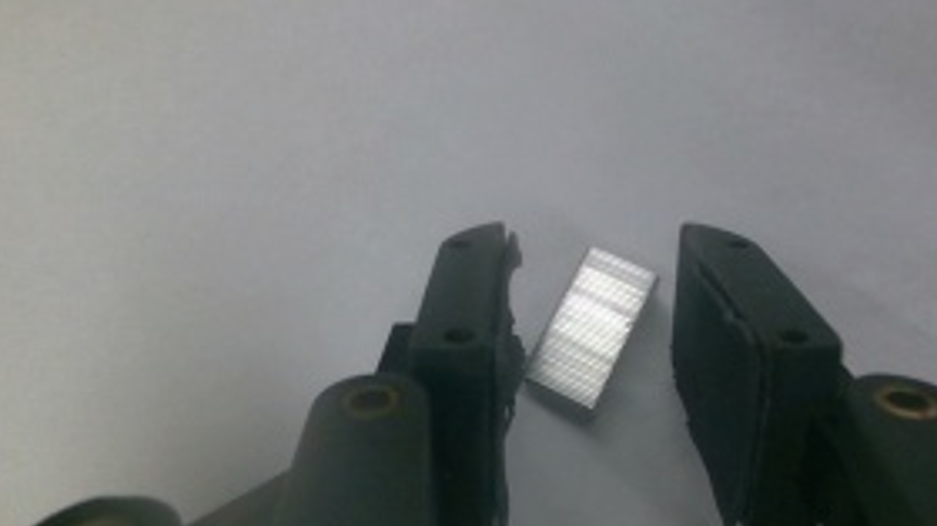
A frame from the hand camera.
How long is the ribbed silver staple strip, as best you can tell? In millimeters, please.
about 25 millimeters

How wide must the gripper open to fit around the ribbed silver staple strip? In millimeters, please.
about 12 millimeters

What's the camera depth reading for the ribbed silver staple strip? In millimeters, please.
about 118 millimeters

